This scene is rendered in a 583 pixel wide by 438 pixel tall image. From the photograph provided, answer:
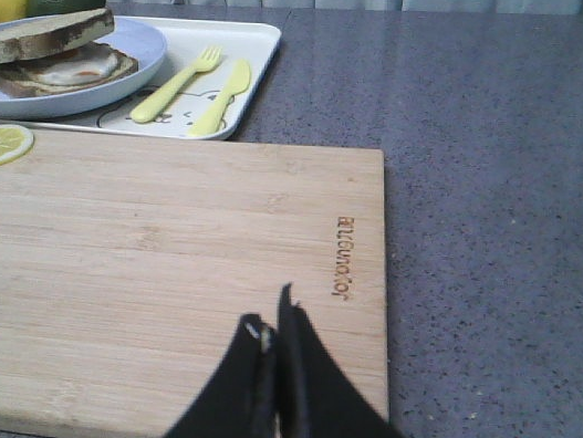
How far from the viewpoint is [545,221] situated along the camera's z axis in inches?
14.65

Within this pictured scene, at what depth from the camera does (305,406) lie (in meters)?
0.078

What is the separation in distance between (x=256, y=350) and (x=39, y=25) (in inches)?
19.22

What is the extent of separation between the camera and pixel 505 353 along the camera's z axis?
28.7 centimetres

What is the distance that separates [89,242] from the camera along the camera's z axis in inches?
12.86

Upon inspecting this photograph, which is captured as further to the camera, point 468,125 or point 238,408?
point 468,125

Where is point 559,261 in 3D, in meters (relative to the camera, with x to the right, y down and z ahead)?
(0.161, 0.025, 0.341)

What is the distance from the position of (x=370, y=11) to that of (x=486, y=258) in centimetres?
47.1

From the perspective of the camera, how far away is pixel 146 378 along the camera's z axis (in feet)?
0.831

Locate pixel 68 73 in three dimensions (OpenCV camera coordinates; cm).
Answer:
(-19.4, -12.6, 46.4)

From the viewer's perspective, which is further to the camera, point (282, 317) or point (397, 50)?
point (397, 50)

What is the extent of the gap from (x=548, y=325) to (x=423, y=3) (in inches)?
20.79

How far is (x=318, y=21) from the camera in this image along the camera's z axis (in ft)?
2.240

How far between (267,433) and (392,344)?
0.226 meters

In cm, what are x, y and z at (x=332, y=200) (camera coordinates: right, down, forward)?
(2.7, -1.2, 36.0)

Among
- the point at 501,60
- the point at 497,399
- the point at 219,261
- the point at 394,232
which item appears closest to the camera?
the point at 497,399

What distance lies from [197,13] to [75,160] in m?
0.391

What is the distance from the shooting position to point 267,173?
38.5 centimetres

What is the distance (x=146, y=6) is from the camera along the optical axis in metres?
0.744

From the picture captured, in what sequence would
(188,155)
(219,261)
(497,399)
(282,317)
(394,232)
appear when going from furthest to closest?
1. (188,155)
2. (394,232)
3. (219,261)
4. (497,399)
5. (282,317)

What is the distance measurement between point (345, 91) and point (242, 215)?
0.234 metres

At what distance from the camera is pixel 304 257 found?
31.7cm

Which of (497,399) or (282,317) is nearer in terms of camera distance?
(282,317)
